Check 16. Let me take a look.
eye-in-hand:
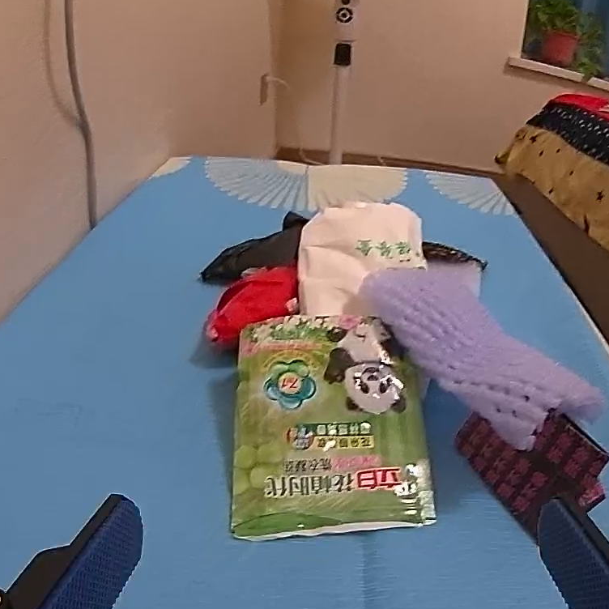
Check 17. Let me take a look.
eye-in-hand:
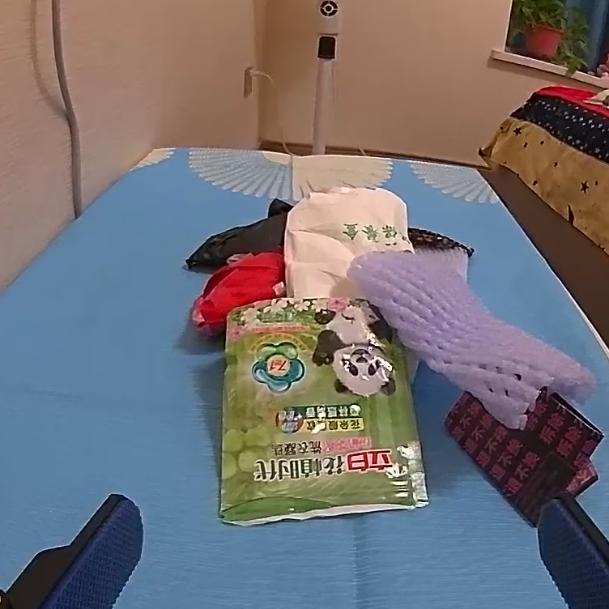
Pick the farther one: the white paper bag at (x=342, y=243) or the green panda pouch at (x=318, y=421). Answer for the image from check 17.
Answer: The white paper bag
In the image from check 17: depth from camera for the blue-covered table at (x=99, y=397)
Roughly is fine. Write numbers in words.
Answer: Twenty-six centimetres
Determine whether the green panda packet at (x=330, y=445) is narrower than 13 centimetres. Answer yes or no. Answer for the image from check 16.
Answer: Yes
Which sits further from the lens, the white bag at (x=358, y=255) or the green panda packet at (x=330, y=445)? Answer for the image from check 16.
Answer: The white bag
